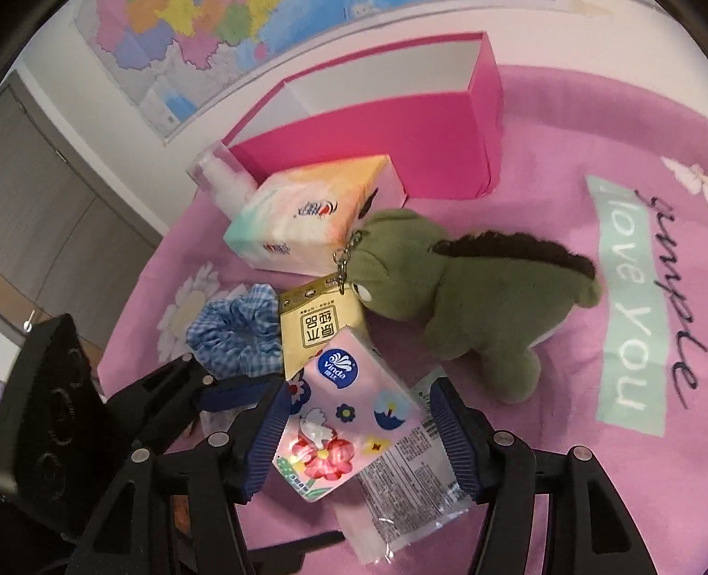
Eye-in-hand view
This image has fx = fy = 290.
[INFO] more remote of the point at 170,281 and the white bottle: The point at 170,281.
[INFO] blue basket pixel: Not in the image.
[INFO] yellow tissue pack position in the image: 317,326
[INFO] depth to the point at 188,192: 0.835m.
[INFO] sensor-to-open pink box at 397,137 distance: 0.175m.
